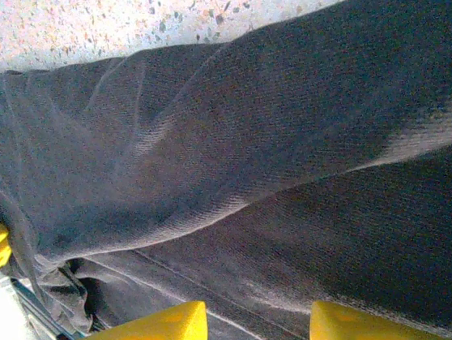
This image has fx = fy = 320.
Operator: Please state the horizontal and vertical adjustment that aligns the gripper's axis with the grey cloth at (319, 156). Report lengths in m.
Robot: Right 0.01 metres, then up 0.05 metres
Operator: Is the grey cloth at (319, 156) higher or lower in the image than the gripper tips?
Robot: Higher
